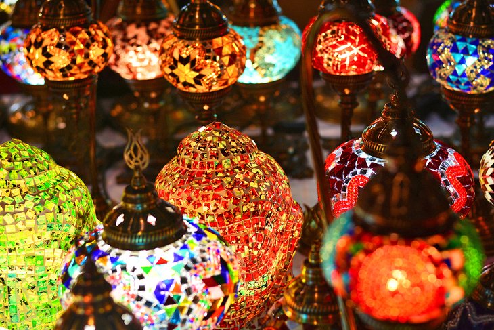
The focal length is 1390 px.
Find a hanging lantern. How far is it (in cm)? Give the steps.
Pixel: (373, 159)
Edges: (327, 158), (469, 166)
Size in the image = √((469 − 327)² + (166 − 158)²) = 142 px
Physical size ≈ 16.2 cm
Depth = focal length × physical size / size in the image = 1390 × 16.2 / 142 = 158.6 cm
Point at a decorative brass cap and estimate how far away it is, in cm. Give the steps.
Pixel: (141, 209)
Edges: (128, 131), (145, 249)
Size in the image = √((145 − 128)² + (249 − 131)²) = 119 px
Physical size ≈ 11.7 cm
Depth = focal length × physical size / size in the image = 1390 × 11.7 / 119 = 136.7 cm
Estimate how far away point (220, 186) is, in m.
1.55
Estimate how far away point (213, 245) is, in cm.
139.3
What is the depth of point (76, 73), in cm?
188.2
